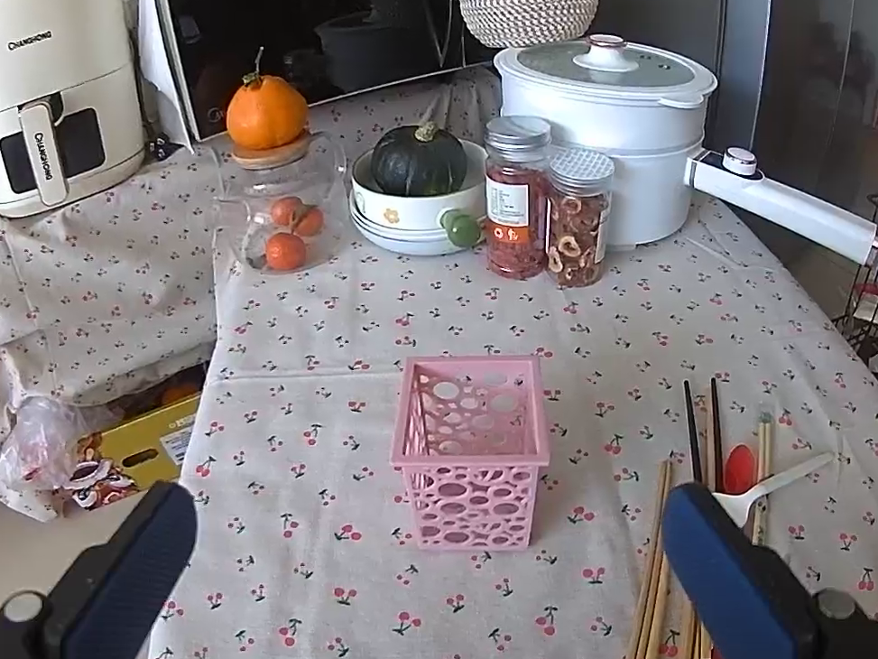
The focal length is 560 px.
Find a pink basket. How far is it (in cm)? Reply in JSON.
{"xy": [458, 486], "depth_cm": 28.5}
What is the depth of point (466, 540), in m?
0.319
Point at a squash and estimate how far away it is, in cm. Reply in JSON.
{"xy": [413, 160], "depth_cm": 53.7}
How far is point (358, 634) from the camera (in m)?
0.288
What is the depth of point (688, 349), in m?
0.445
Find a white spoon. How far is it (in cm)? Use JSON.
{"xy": [749, 497], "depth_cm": 30.8}
